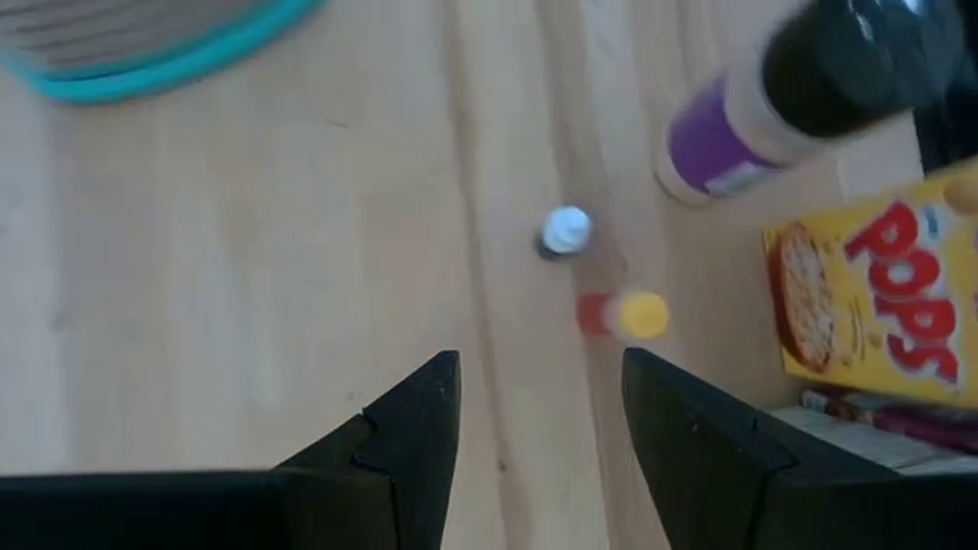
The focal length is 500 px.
### Relative to the line the gripper points along, is the white-capped bottle more than 3.7 centimetres off? True or false?
False

### do the fingertips undershoot the yellow cap located at (625, 315) when the gripper goes 10 centimetres forward? True or false?
False

### Quick check: is the yellow cap located at (625, 315) to the right of the end effector? True or false?
True

### Will the fingertips go beyond the white-capped bottle if the gripper is pushed forward 5 centimetres? True or false?
False

